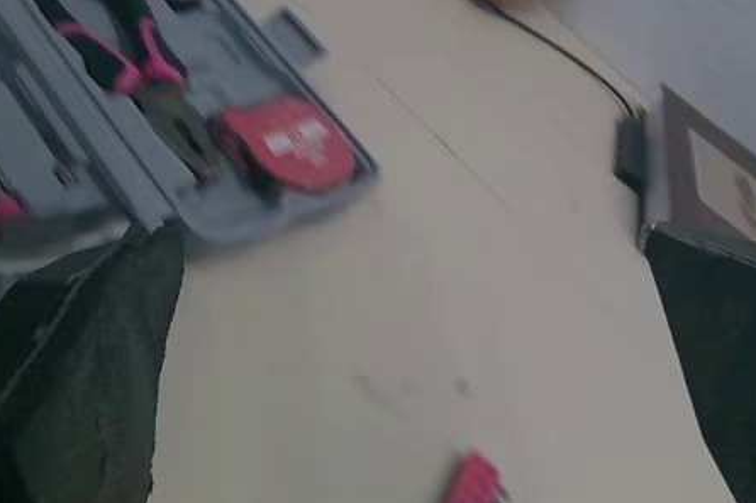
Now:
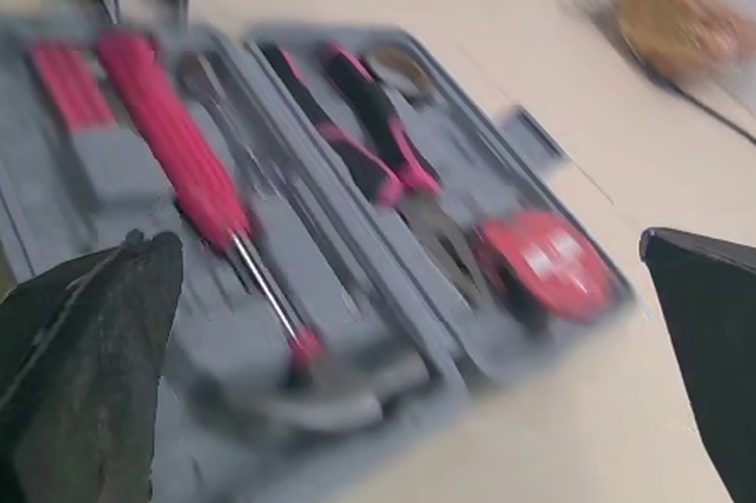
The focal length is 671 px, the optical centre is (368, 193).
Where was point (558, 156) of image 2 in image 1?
[320, 53]
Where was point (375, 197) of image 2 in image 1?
[110, 86]
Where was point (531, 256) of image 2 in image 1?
[271, 138]
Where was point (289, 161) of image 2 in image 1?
[17, 53]
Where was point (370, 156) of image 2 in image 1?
[111, 51]
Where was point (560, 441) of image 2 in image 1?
[286, 298]
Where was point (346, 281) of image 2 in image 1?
[63, 157]
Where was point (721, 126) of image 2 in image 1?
[537, 43]
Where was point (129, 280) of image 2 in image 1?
on the gripper
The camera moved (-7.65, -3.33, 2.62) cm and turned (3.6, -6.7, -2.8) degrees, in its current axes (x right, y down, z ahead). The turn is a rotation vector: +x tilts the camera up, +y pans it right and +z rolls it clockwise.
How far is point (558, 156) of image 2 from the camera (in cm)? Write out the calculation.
Same point in image 1: (320, 53)
Lens distortion: small
Without the rotation = (320, 53) rotated by (-3.6, 6.7, 2.8) degrees = (404, 96)
Parallax in x = 404 - 558 = -154 px
Pixels from centre = 404 - 368 = 36 px
Depth = (focal length × move right - pixels from centre × move ahead) / parallax = (671 × (-7.65) - 36 × 2.62) / (-154) = (-5133.15 - 94.32) / (-154) = -5227.47 / (-154) = 33.9 cm
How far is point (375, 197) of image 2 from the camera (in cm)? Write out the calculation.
Same point in image 1: (110, 86)
Lens distortion: small
Without the rotation = (110, 86) rotated by (-3.6, 6.7, 2.8) degrees = (202, 122)
Parallax in x = 202 - 375 = -173 px
Pixels from centre = 202 - 368 = -166 px
Depth = (focal length × move right - pixels from centre × move ahead) / parallax = (671 × (-7.65) - (-166) × 2.62) / (-173) = (-5133.15 - (-434.92)) / (-173) = -4698.23 / (-173) = 27.2 cm
